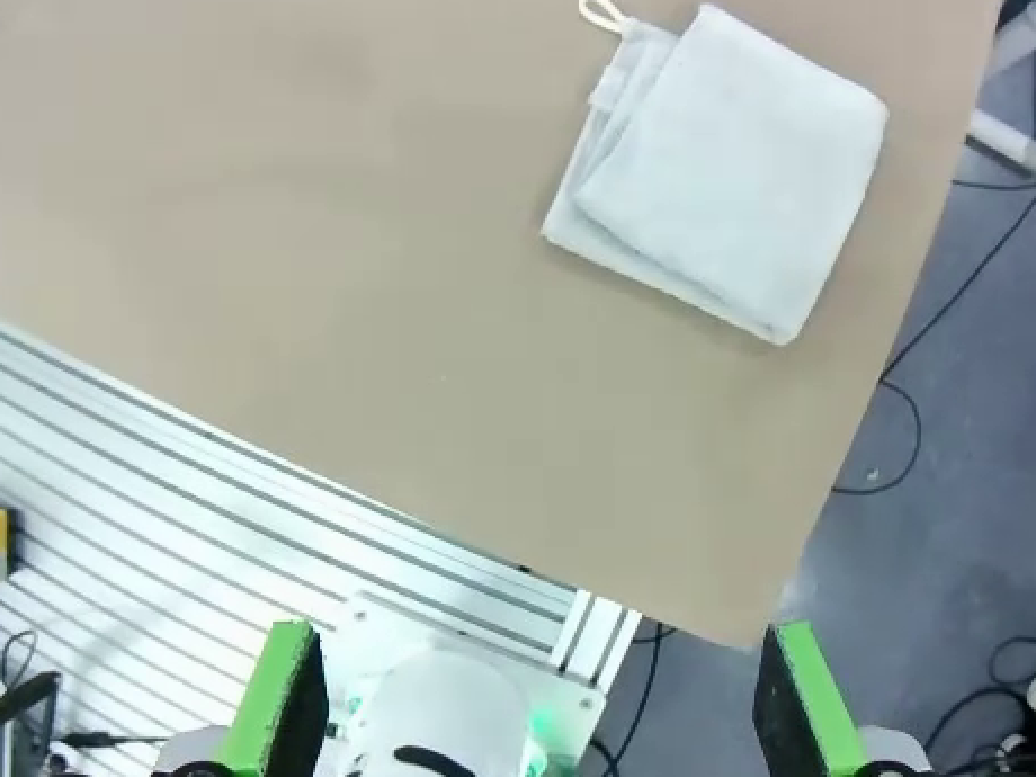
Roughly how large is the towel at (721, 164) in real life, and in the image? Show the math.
Actual size ≈ 18.8 cm
Edge pixels: (588, 104), (849, 222)
Size in pixels = √((849 − 588)² + (222 − 104)²) = 286 px
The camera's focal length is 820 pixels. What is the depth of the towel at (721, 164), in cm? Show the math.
Depth = focal length × actual size ÷ size in pixels = 820 × 18.8 ÷ 286 = 53.9 cm
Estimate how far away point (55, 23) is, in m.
0.533
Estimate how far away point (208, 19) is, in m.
0.529
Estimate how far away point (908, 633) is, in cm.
143.3
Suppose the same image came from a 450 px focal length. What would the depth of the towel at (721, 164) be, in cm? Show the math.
Depth = focal length × actual size ÷ size in pixels = 450 × 18.8 ÷ 286 = 29.6 cm
